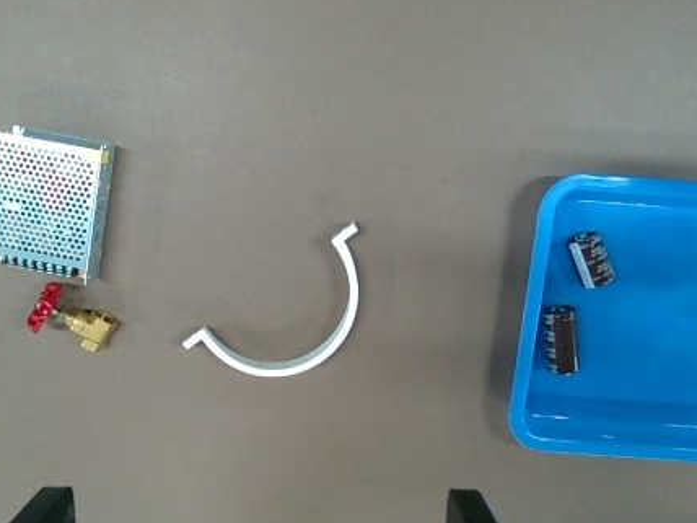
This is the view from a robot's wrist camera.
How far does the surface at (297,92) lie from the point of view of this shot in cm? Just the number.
57.8
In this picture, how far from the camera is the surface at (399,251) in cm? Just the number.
60.6
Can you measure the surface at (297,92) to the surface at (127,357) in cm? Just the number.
30.5
